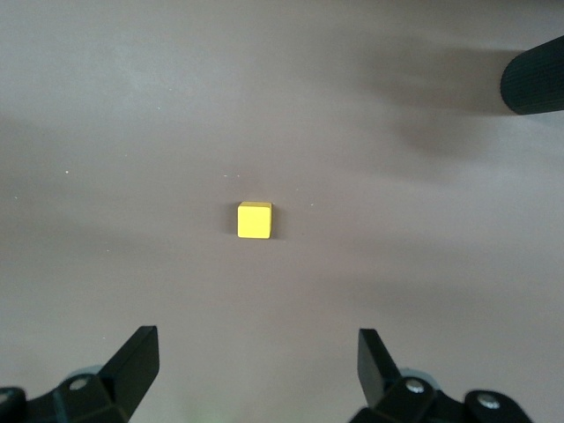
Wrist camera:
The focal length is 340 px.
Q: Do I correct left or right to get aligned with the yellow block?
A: Left.
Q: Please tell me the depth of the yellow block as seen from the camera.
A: 522 mm.
